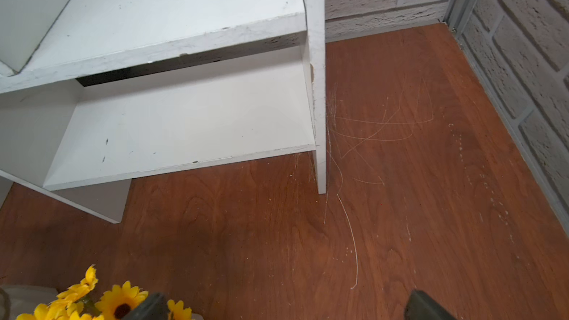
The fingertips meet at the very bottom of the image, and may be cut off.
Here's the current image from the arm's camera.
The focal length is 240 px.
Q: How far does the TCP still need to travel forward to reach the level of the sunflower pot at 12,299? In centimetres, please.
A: Approx. 12.8 cm.
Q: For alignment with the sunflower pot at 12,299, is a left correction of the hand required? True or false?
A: True
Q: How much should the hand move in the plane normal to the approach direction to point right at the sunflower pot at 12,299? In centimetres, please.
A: 33.2 cm left; 17.1 cm down.
